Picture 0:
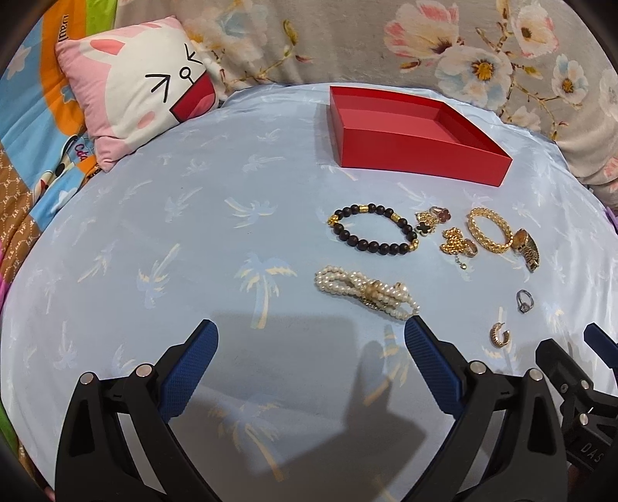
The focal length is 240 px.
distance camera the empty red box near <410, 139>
I'd say 22.1 centimetres.

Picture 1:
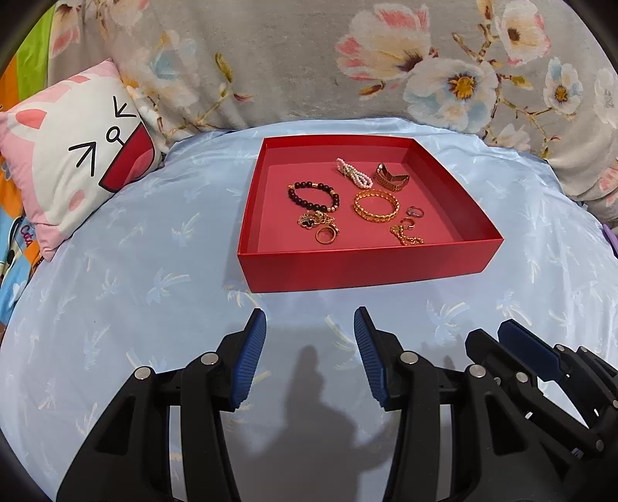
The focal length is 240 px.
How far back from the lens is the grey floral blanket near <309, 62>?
Roughly 34.0 centimetres from the viewpoint.

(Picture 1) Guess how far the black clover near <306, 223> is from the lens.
It's roughly 25.8 centimetres from the lens.

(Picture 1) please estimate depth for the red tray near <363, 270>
Roughly 18.4 centimetres.

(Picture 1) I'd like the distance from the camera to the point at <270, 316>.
Roughly 18.4 centimetres.

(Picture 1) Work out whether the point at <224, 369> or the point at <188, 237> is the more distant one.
The point at <188, 237> is the farther one.

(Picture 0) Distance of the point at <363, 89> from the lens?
Roughly 36.9 centimetres from the viewpoint.

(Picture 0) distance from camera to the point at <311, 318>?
Somewhere near 14.0 centimetres.

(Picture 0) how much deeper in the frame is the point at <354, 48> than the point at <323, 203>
It's 18.3 centimetres farther away.

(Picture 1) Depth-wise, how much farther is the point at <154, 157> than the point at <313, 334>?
The point at <154, 157> is 27.3 centimetres farther back.

